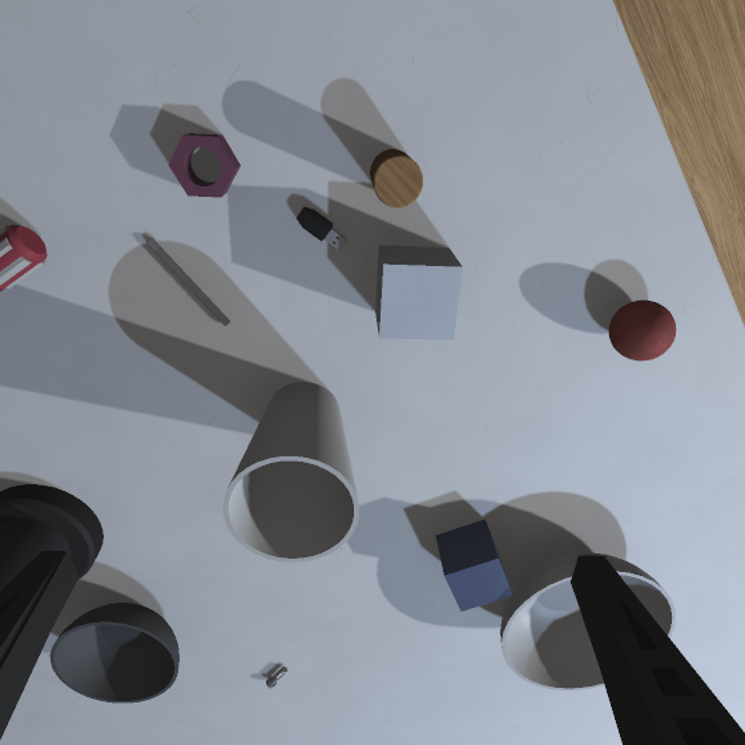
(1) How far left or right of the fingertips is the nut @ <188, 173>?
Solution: 9.6 centimetres to the left.
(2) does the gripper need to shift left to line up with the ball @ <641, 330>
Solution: No.
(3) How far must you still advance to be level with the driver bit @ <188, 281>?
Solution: About 24.6 centimetres.
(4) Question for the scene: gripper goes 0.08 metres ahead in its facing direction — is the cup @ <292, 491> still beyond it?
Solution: Yes.
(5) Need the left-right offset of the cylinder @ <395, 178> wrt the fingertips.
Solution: 2.1 centimetres to the right.
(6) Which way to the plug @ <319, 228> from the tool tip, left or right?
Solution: Left.
